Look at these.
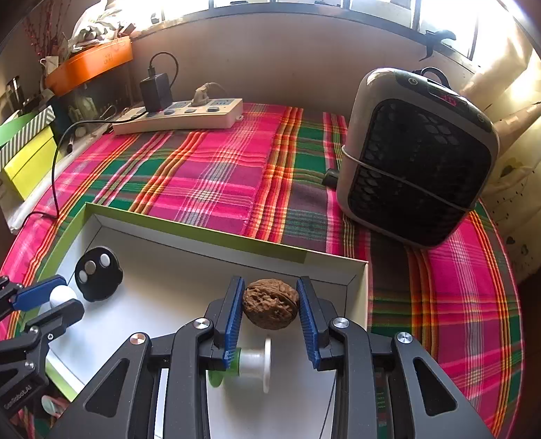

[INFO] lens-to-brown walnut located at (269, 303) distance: 98 mm.
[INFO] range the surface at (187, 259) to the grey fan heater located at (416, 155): 176 mm.
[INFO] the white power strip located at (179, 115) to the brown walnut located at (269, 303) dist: 312 mm.
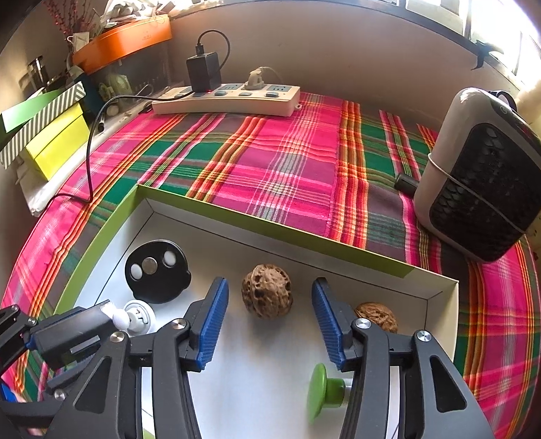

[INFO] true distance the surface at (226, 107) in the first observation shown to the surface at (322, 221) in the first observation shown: 234 mm.
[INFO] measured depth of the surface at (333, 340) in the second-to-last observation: 72 mm.
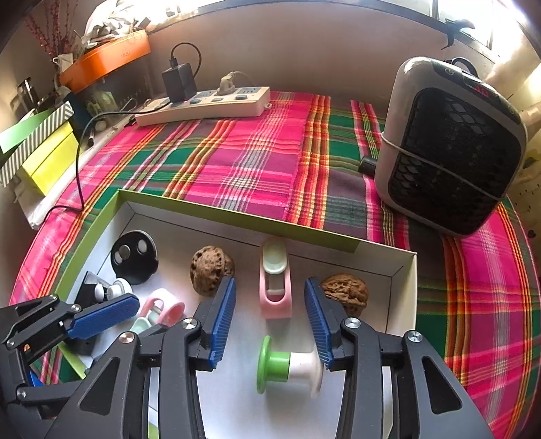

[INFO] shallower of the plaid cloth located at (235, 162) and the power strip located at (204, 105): The plaid cloth.
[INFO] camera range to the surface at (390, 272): 126 mm.
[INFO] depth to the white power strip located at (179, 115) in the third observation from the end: 286 mm.
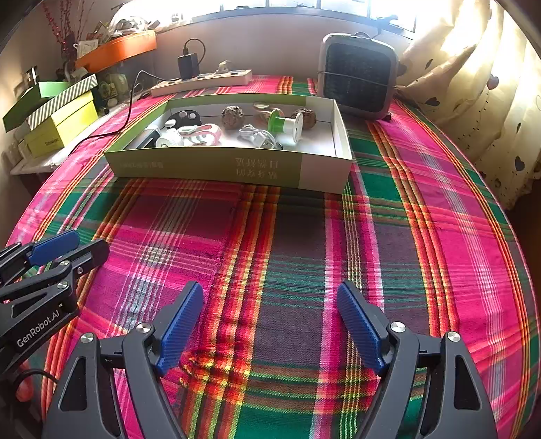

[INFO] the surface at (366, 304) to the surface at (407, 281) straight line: 61 mm.
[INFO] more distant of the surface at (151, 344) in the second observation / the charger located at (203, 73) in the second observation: The charger located at (203, 73) in the second observation.
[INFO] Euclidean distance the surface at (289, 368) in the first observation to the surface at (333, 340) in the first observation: 56 mm.
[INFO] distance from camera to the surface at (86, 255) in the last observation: 107 mm.
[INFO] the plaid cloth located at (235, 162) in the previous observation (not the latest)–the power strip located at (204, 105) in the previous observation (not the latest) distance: 149 mm.
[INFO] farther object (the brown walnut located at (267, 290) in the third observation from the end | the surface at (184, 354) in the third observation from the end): The brown walnut located at (267, 290) in the third observation from the end.
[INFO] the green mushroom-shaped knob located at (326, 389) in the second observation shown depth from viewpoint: 74 mm.
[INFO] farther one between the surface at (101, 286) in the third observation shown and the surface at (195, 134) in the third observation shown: The surface at (195, 134) in the third observation shown.
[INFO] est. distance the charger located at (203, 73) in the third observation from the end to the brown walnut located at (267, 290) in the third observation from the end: 326 mm.
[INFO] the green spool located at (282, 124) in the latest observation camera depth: 204 mm.
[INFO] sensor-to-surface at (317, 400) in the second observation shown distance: 70 mm.
